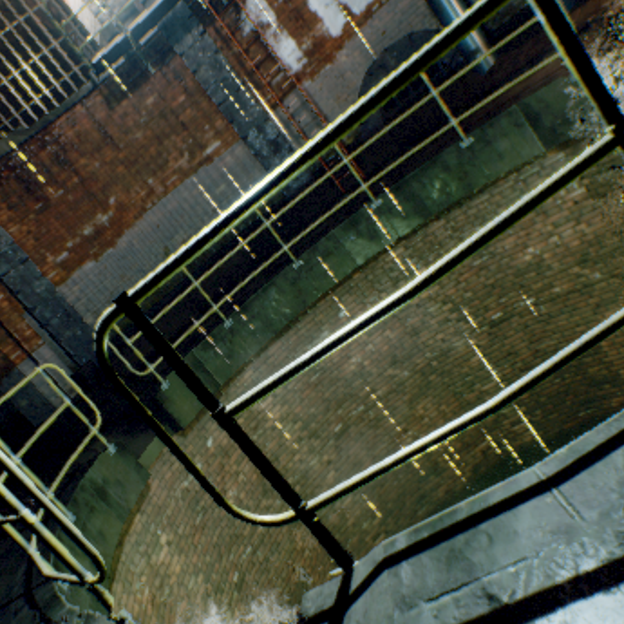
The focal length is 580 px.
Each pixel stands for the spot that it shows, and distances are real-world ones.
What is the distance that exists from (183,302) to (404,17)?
649 centimetres

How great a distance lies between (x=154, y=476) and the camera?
7349 mm

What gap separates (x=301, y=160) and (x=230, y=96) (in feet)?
35.2

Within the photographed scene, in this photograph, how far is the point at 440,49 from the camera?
1682 mm

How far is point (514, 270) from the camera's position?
30.4 feet

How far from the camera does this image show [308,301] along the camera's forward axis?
917cm

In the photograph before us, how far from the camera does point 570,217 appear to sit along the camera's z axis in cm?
859

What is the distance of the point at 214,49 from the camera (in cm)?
1139

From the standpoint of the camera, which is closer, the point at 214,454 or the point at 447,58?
the point at 214,454

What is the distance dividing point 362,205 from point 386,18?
4106mm

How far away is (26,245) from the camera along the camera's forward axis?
10.5 metres

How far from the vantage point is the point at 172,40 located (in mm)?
11297

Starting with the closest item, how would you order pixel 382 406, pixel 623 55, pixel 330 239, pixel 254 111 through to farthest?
pixel 623 55 < pixel 330 239 < pixel 382 406 < pixel 254 111

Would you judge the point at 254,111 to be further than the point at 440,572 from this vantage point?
Yes

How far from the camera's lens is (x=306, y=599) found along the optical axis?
212 cm

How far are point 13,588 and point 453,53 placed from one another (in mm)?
10572

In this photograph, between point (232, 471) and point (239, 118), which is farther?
point (239, 118)

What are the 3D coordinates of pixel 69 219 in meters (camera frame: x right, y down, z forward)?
(-4.83, -1.80, 10.99)

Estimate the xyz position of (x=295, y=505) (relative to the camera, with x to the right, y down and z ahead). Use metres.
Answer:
(-0.07, 0.69, 2.01)

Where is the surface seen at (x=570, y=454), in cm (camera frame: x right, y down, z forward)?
(77, 45, 188)

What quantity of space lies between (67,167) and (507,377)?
8945 mm

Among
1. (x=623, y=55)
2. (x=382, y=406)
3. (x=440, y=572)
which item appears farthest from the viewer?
(x=382, y=406)

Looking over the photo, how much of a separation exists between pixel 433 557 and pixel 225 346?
698 cm
